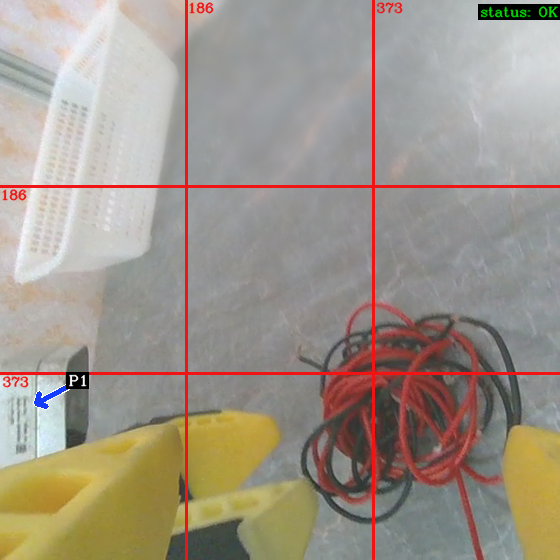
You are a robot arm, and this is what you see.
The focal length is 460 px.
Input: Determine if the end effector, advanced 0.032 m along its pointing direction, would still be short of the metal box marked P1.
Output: Yep
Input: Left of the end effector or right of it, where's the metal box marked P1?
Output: I'd say left.
